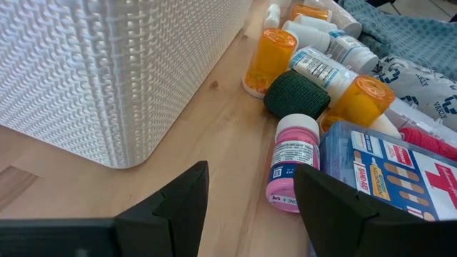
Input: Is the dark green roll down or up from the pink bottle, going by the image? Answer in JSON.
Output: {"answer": "up"}
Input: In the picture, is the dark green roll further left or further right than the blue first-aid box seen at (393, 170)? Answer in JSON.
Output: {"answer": "left"}
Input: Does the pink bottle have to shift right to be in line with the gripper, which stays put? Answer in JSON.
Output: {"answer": false}
